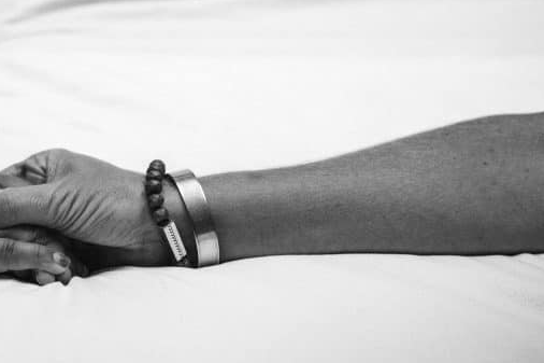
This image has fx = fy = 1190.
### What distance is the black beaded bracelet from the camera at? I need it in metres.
0.659

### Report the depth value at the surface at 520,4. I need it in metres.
0.841

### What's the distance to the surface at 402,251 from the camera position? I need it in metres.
0.664

